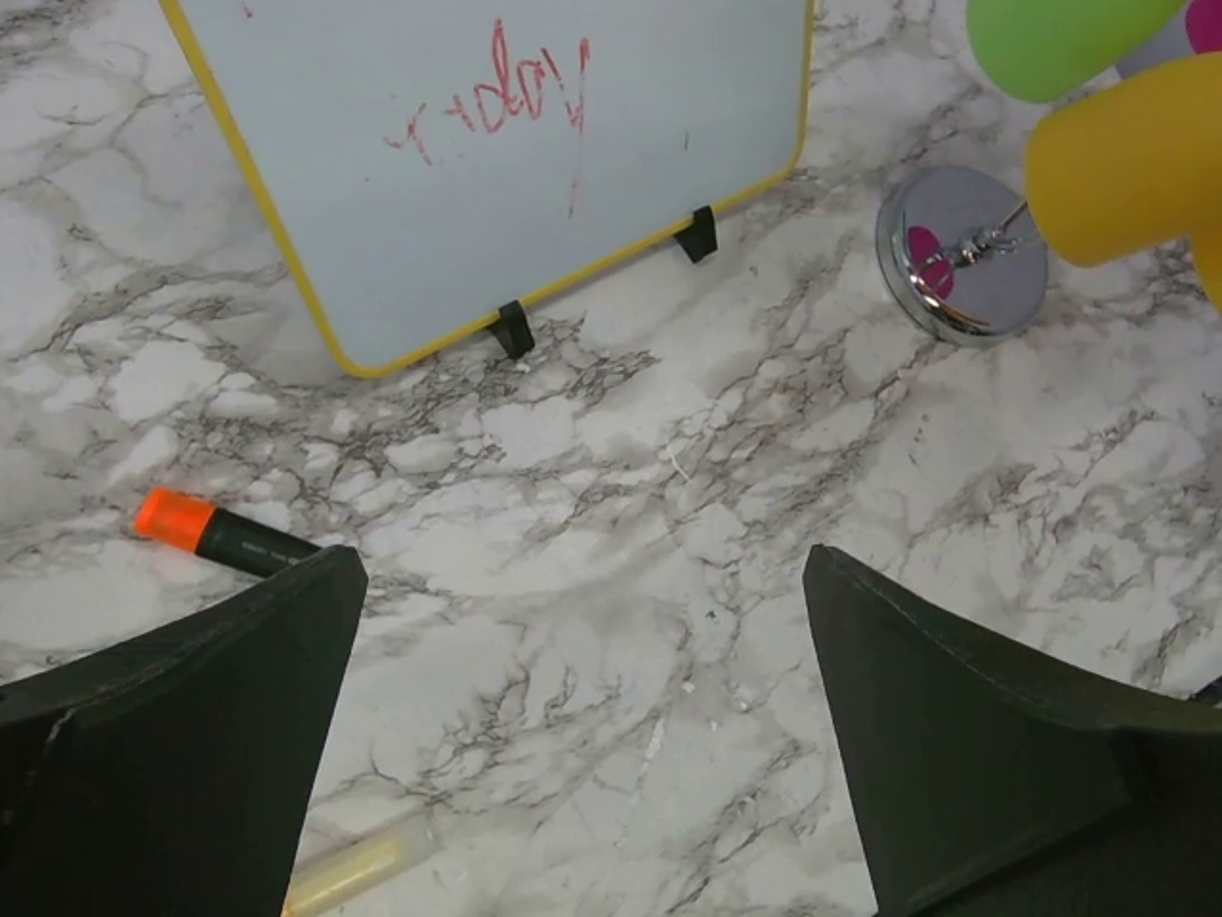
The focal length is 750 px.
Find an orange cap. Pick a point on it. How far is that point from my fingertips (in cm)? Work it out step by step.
Where the fingertips would meet: at (583, 562), depth ~ 14.9 cm
Orange cap: at (172, 516), depth ~ 38.5 cm
Ahead = object depth - fingertip depth = 38.5 - 14.9 = 23.6 cm
Right of the fingertips ~ -22.4 cm
Down from the fingertips ~ 0.7 cm
Total distance = sqrt(ahead**2 + right**2 + down**2) = sqrt(23.6**2 + (-22.4)**2 + 0.7**2) = 32.5 cm
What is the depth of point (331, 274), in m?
0.37
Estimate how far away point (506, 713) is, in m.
0.43
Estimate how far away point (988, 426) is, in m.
0.56
